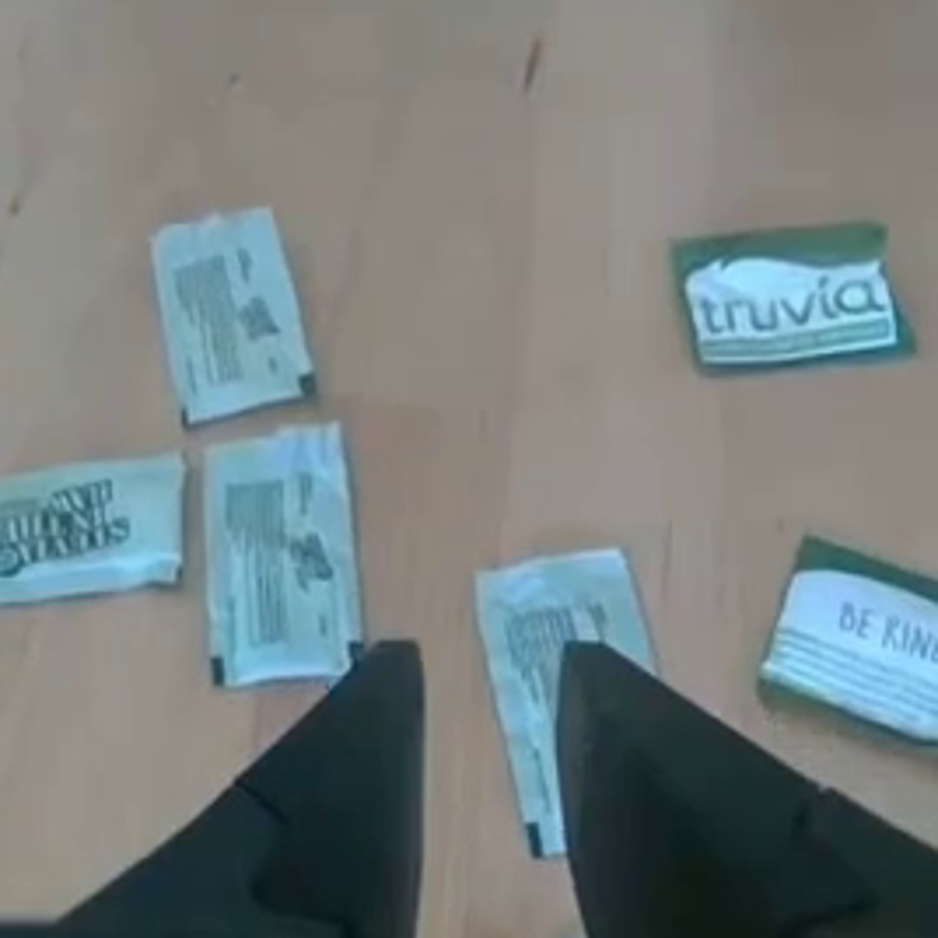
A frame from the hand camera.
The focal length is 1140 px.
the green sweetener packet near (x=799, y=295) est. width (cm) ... 4.8
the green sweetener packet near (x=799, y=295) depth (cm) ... 27.4
